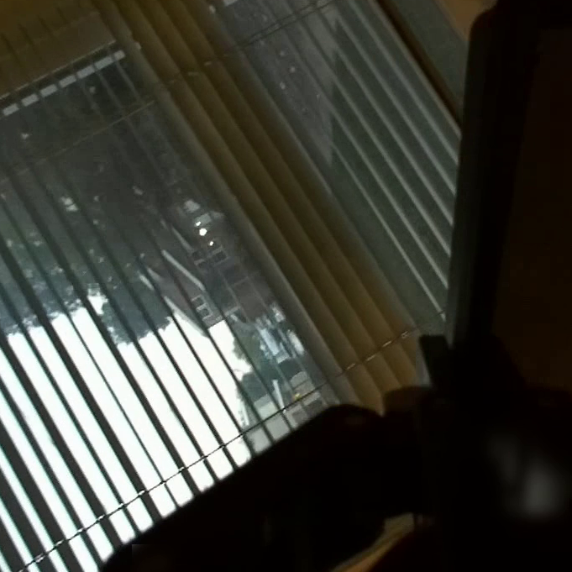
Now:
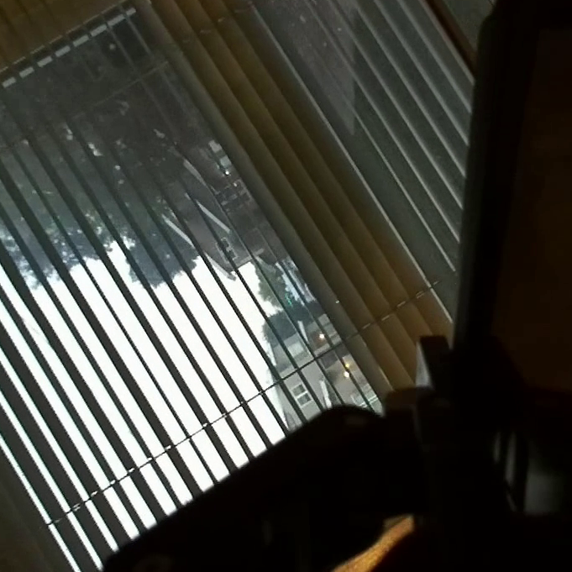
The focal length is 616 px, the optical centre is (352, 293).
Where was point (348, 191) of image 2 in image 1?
[332, 230]
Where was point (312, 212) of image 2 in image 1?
[297, 250]
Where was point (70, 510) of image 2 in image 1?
[32, 561]
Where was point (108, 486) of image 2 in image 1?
[75, 535]
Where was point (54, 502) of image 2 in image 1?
[15, 554]
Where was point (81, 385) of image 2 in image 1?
[53, 432]
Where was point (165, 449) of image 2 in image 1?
[138, 494]
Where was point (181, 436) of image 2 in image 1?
[156, 481]
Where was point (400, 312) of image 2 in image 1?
[385, 351]
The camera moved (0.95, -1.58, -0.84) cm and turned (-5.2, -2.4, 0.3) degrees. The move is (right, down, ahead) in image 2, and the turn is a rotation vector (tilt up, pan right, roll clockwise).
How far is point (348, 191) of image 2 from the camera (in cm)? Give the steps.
Match in image 1: (332, 230)
Lens distortion: small
Without the rotation = (332, 230) rotated by (5.2, 2.4, -0.3) degrees = (357, 173)
Shift in y = 173 - 191 = -18 px
Pixels from centre = 173 - 293 = -120 px
Depth = (focal length * move down - pixels from centre * move ahead) / shift = (616 * (-1.58) - (-120) * (-0.84)) / (-18) = (-973.28 - 100.8) / (-18) = -1074.08 / (-18) = 59.7 cm
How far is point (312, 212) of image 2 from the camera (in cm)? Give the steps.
Match in image 1: (297, 250)
Lens distortion: small
Without the rotation = (297, 250) rotated by (5.2, 2.4, -0.3) degrees = (322, 194)
Shift in y = 194 - 212 = -18 px
Pixels from centre = 194 - 293 = -99 px
Depth = (focal length * move down - pixels from centre * move ahead) / shift = (616 * (-1.58) - (-99) * (-0.84)) / (-18) = (-973.28 - 83.16) / (-18) = -1056.44 / (-18) = 58.7 cm
